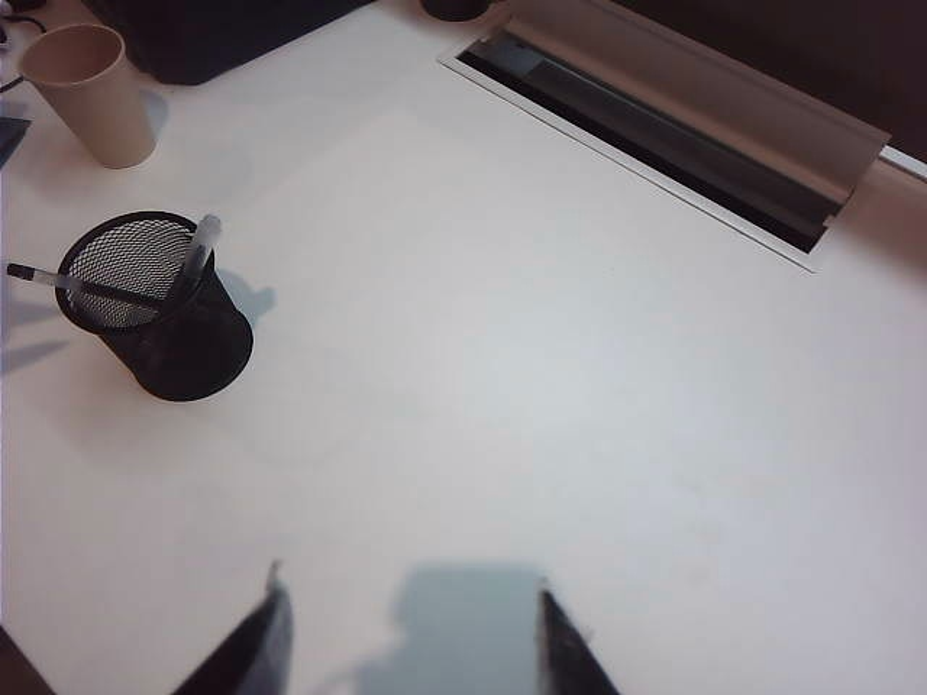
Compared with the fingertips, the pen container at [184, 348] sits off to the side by 17.4 centimetres left.
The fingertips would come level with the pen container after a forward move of 28.0 centimetres.
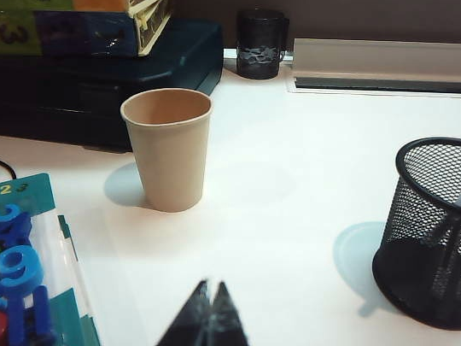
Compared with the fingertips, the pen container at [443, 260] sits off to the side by 12.7 centimetres right.
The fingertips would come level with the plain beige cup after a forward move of 20.6 centimetres.
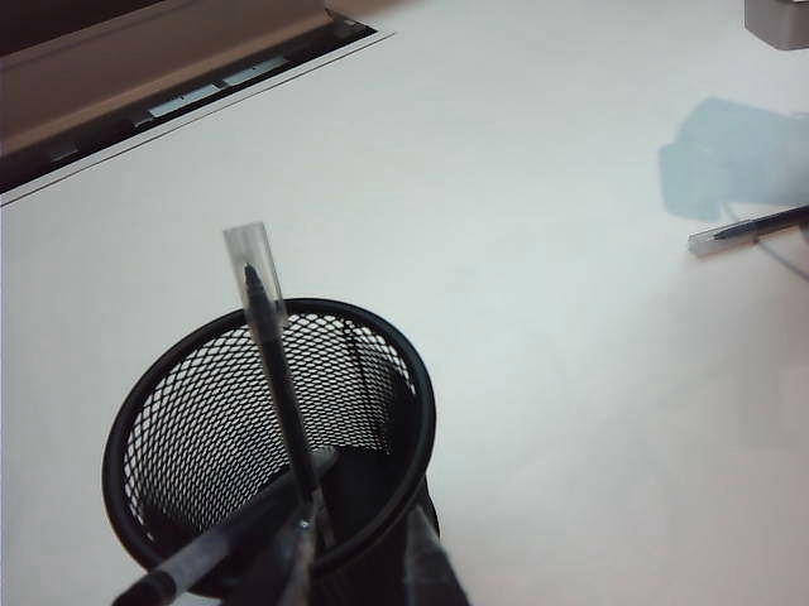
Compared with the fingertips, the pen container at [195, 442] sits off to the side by 6.4 centimetres left.
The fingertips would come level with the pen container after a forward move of 7.9 centimetres.
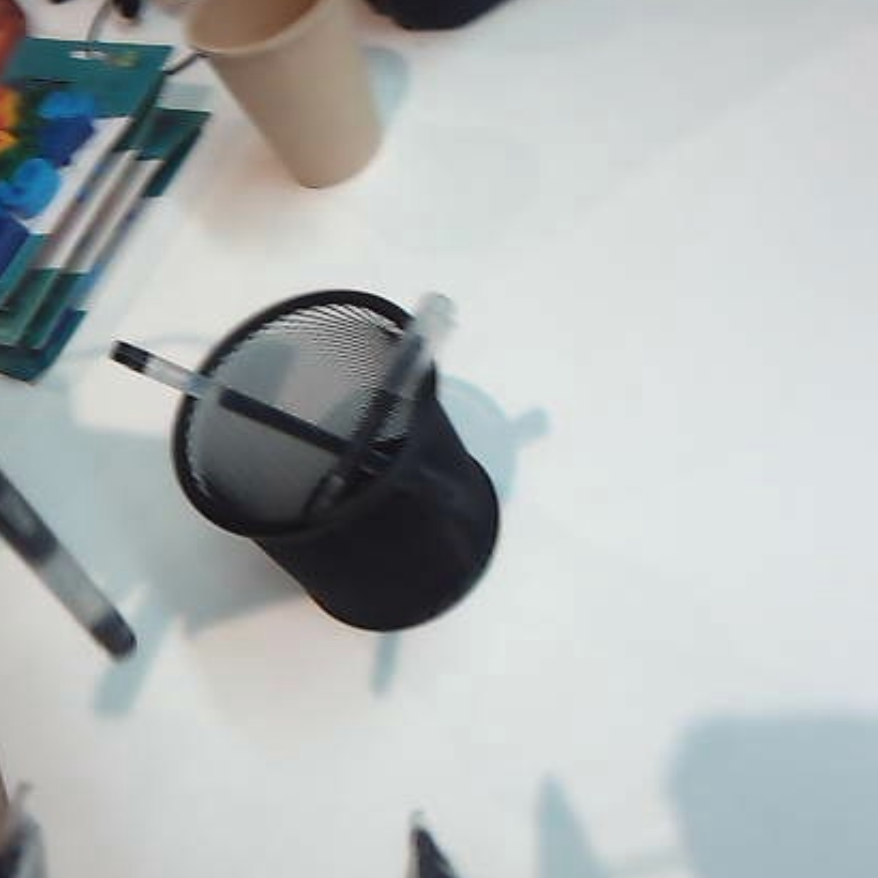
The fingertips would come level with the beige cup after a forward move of 38.4 centimetres.
